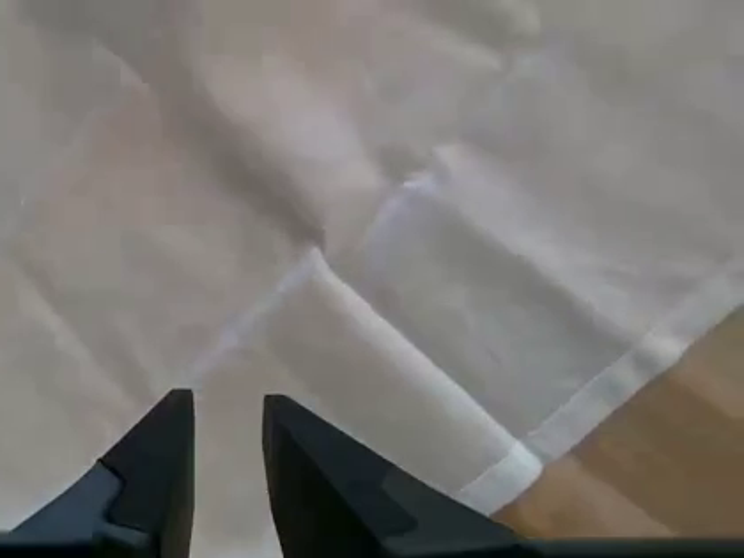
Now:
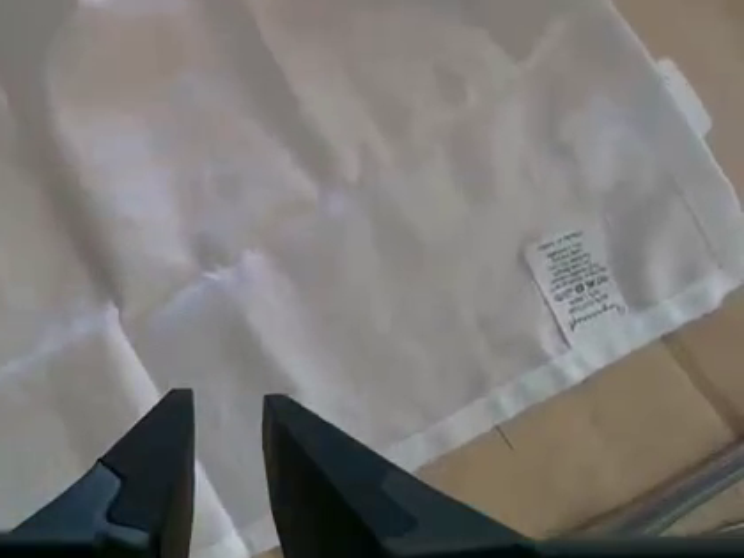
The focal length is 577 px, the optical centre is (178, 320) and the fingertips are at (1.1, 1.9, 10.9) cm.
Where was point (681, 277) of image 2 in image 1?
out of view
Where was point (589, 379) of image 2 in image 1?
out of view
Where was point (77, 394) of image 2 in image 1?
[302, 346]
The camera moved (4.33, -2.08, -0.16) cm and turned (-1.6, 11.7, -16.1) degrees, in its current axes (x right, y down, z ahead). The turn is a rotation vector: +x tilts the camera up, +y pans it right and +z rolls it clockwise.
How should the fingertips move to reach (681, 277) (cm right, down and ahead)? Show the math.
Same point in image 1: out of view, so can't triangulate
Estimated depth ≈ 22.9 cm
Right of the camera ≈ 20.3 cm
Down from the camera ≈ -1.7 cm
Offset = (right, down, depth) - fingertips = (20.3, -1.7, 22.9) - (1.1, 1.9, 10.9) = (19.2, -3.6, 12.0) cm
If I closed now, would that point be between the fingertips? no
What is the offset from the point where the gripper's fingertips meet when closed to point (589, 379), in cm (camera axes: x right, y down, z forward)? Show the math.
Same point in image 1: out of view, so can't triangulate
Estimated depth ≈ 23.3 cm
Right of the camera ≈ 16.8 cm
Down from the camera ≈ 2.4 cm
Offset = (right, down, depth) - fingertips = (16.8, 2.4, 23.3) - (1.1, 1.9, 10.9) = (15.7, 0.5, 12.4) cm
If I closed now, would that point be between the fingertips? no
